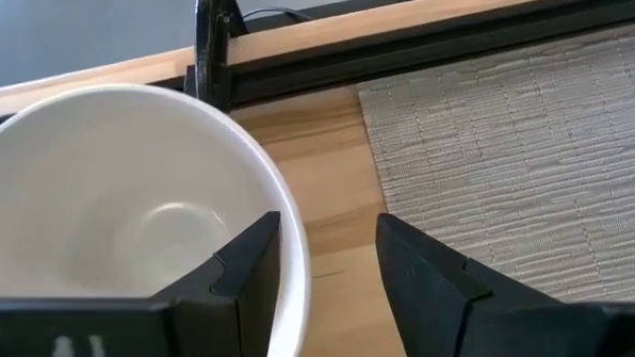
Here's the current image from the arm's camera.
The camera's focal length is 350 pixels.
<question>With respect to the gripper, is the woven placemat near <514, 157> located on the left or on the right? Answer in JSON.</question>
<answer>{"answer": "right"}</answer>
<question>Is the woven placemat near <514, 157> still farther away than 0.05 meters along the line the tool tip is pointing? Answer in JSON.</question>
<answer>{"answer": true}</answer>
